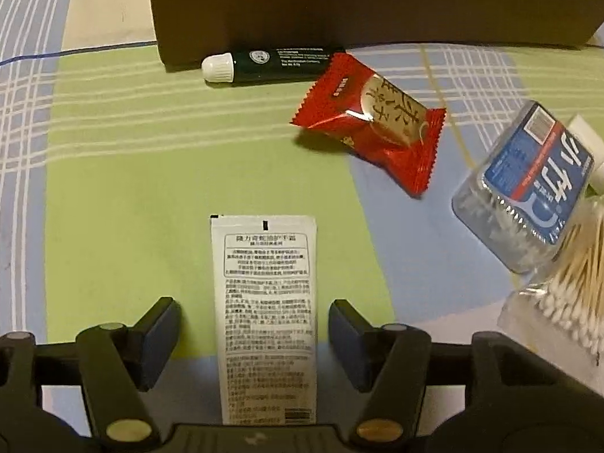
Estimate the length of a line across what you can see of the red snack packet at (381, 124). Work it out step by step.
Real span ≈ 6.8 cm
Edge pixels: (314, 84), (435, 156)
Span in pixels = √((435 − 314)² + (156 − 84)²) = 141 px
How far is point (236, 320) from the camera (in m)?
0.16
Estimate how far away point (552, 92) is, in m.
0.24
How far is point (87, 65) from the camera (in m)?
0.22
